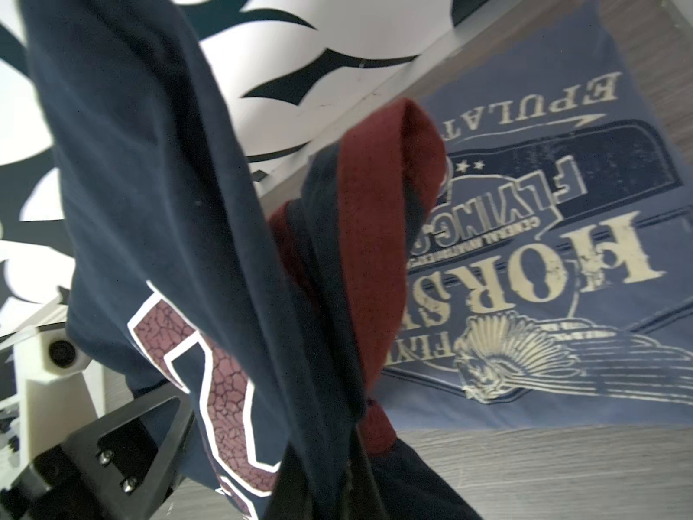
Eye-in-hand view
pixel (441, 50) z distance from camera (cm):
28
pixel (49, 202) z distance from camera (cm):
33
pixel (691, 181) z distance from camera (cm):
16
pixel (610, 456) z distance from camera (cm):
19
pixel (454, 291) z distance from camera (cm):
22
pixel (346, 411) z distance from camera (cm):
8
